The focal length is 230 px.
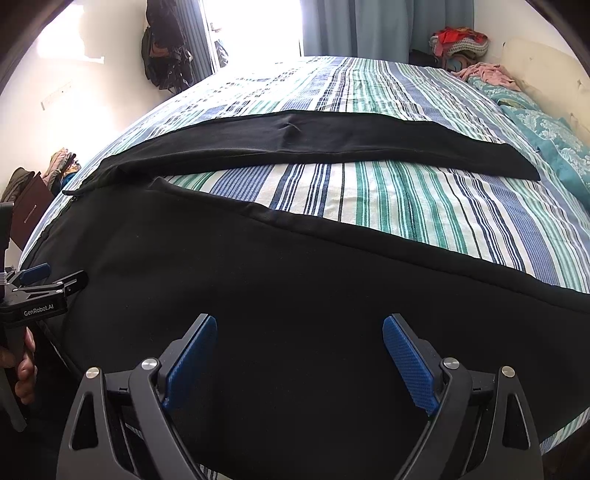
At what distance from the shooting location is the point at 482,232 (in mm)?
157

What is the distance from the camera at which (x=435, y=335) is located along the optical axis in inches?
4.06

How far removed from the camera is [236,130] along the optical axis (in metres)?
0.31

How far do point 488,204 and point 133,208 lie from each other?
0.39m

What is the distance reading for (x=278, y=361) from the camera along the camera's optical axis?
10.8cm

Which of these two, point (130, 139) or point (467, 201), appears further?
point (130, 139)

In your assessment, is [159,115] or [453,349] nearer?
[453,349]

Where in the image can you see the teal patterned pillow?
(553, 140)

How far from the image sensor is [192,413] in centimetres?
9.2

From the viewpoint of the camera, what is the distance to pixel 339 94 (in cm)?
44.3

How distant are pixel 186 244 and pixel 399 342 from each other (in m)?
0.15

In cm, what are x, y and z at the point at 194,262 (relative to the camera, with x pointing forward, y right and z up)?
(14.7, -7.2, -0.6)

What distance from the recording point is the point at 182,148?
0.29m

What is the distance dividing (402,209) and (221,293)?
15.7 centimetres

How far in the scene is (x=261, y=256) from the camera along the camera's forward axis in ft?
0.47

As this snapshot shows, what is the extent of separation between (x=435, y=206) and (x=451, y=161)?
125 millimetres

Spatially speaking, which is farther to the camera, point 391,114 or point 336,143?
point 391,114

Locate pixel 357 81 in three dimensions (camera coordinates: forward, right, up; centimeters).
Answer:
(56.4, 19.4, 56.3)
